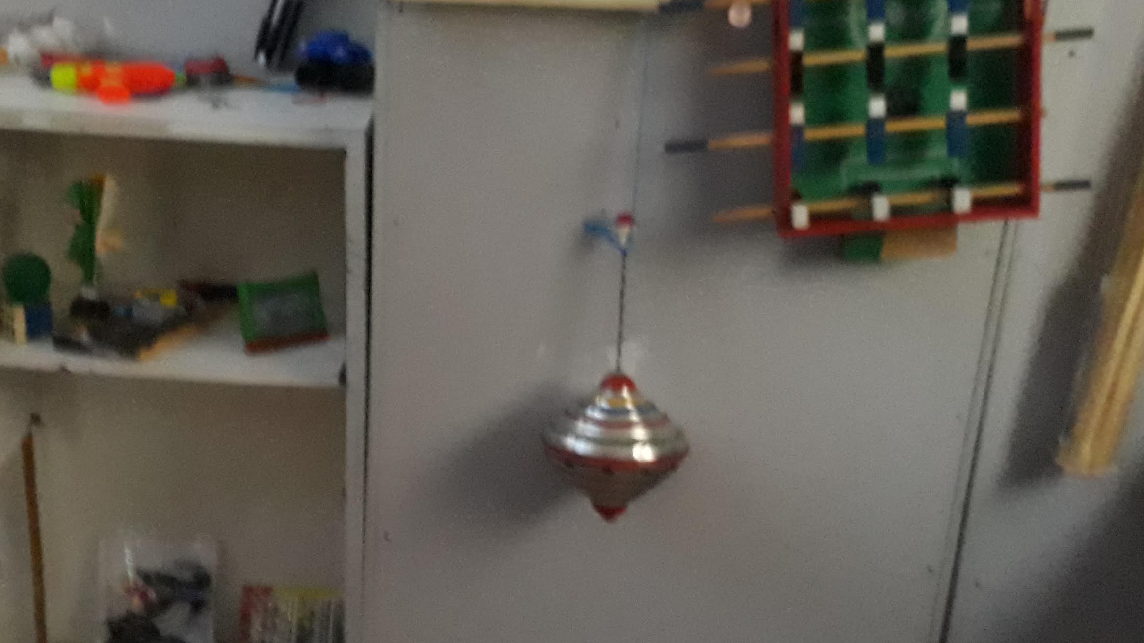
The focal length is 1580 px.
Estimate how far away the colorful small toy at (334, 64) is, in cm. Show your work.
Opposite edges: (295, 70), (374, 70)
Physical size ≈ 10.4 cm
Apparent size = 374 - 295 = 79 px
Distance = focal length × physical size / apparent size = 1580 × 10.4 / 79 = 208.0 cm
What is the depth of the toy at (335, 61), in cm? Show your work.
Opposite edges: (295, 71), (374, 71)
Physical size ≈ 10.5 cm
Apparent size = 374 - 295 = 79 px
Distance = focal length × physical size / apparent size = 1580 × 10.5 / 79 = 210.0 cm
